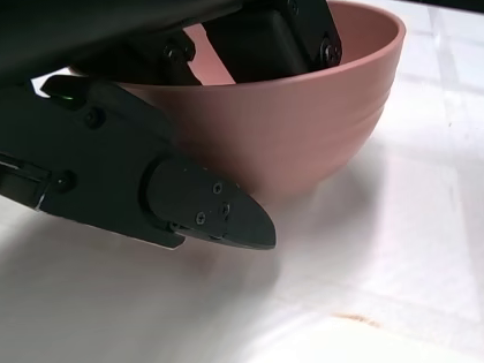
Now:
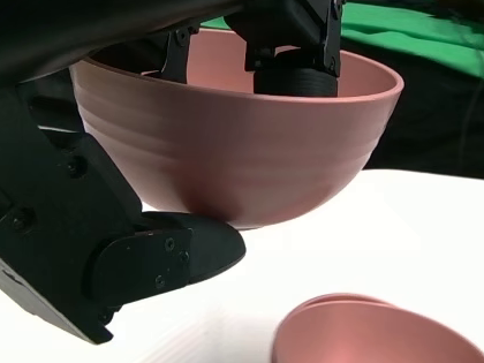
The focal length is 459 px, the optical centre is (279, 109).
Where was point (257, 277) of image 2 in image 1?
out of view
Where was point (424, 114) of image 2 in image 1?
out of view
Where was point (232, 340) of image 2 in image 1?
out of view
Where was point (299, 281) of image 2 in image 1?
out of view
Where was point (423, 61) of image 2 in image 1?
out of view
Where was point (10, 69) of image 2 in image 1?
on the gripper
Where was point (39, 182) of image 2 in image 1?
on the gripper
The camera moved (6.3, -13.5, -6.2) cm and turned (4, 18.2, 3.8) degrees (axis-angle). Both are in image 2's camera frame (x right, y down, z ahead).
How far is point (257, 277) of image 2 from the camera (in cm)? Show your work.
Same point in image 1: out of view, so can't triangulate
Estimated depth: about 38.0 cm
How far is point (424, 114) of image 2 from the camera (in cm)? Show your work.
Same point in image 1: out of view, so can't triangulate
Estimated depth: about 90.5 cm
